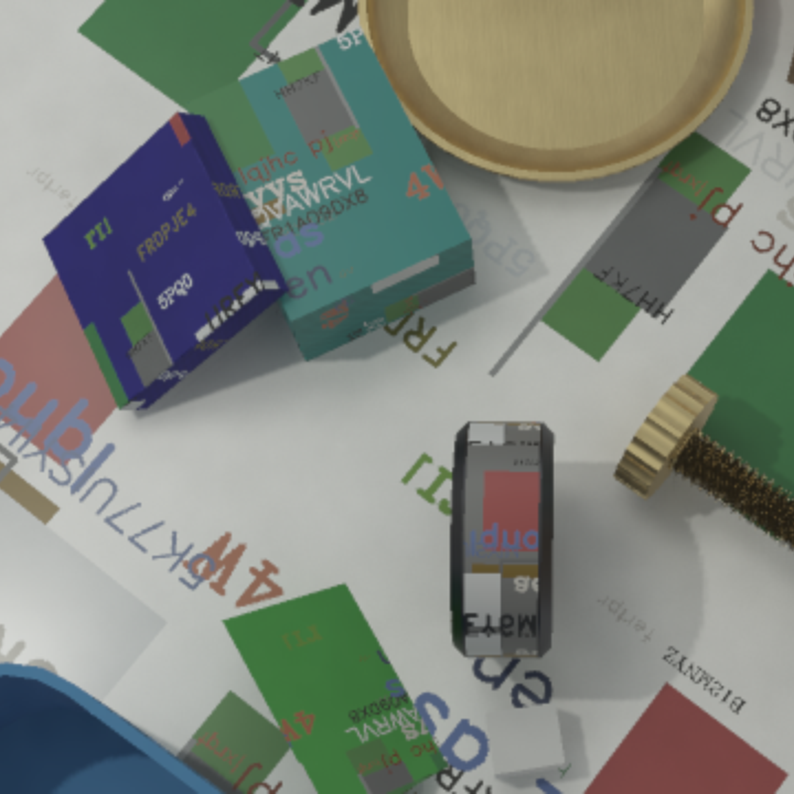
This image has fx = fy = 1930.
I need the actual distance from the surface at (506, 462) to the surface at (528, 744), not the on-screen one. 11.0 centimetres
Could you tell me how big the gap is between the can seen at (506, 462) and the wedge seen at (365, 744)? 3.1 centimetres
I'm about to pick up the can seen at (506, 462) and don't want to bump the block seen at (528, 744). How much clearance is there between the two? 1.9 centimetres
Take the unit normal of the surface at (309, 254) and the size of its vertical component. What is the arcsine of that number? 90°
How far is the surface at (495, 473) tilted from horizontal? 19°
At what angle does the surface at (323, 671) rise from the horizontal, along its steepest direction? 44°
